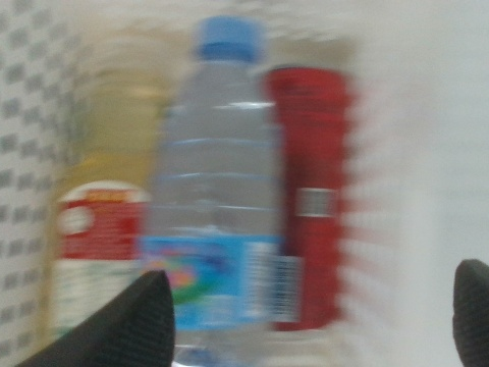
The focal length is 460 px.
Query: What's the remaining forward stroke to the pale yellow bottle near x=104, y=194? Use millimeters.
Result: approx. 111 mm
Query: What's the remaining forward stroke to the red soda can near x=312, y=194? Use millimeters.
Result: approx. 150 mm
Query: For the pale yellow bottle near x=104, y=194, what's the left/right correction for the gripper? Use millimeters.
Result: left: 101 mm
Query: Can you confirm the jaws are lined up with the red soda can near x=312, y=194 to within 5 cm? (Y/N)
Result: Y
